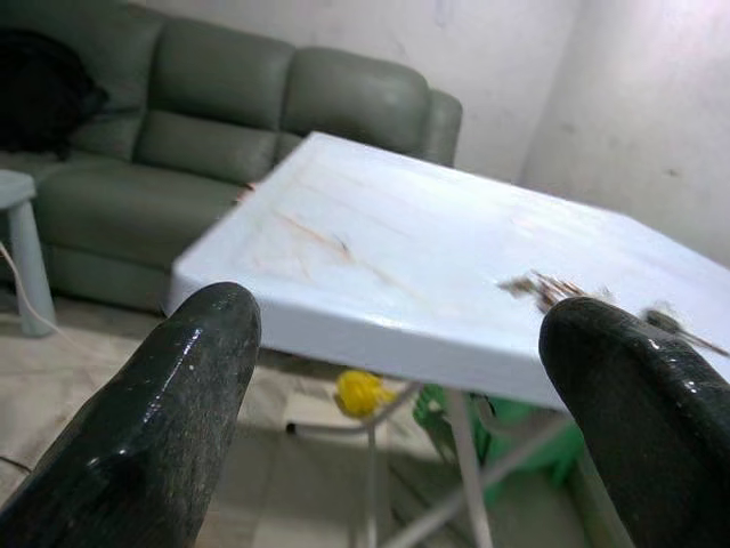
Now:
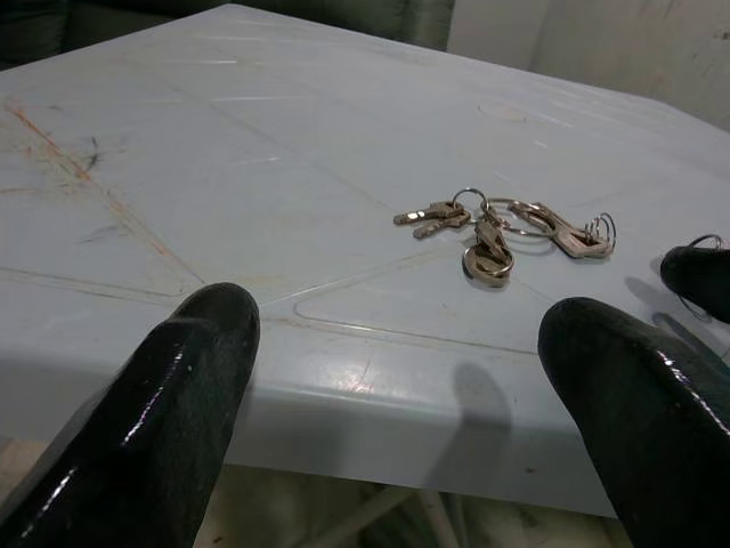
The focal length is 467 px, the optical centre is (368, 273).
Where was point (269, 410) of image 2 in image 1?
[484, 353]
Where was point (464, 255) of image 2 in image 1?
[539, 303]
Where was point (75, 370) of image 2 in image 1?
[409, 333]
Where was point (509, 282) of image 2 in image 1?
hidden
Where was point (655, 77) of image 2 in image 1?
[623, 197]
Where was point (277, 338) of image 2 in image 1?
[478, 328]
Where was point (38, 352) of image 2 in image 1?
[397, 324]
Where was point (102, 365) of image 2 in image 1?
[420, 331]
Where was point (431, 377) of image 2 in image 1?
hidden
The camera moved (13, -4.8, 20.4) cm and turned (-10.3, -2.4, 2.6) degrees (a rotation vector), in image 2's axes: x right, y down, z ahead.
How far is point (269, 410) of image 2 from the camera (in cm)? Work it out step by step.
Same point in image 1: (484, 353)
Lens distortion: small
Corrected for the turn = (484, 353) rotated by (10.3, 2.4, -2.6) degrees = (505, 263)
Disparity in x = 505 - 269 = 236 px
Pixels from centre = 505 - 368 = 137 px
Depth = (focal length × move right - pixels from centre × move ahead) / disparity = (467 × 13 - 137 × 20.4) / 236 = (6071 - 2794.8) / 236 = 3276.2 / 236 = 13.9 cm
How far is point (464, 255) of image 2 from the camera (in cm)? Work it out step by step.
Same point in image 1: (539, 303)
Lens distortion: small
Corrected for the turn = (539, 303) rotated by (10.3, 2.4, -2.6) degrees = (562, 210)
Disparity in x = 562 - 464 = 98 px
Pixels from centre = 562 - 368 = 194 px
Depth = (focal length × move right - pixels from centre × move ahead) / disparity = (467 × 13 - 194 × 20.4) / 98 = (6071 - 3957.6) / 98 = 2113.4 / 98 = 21.6 cm
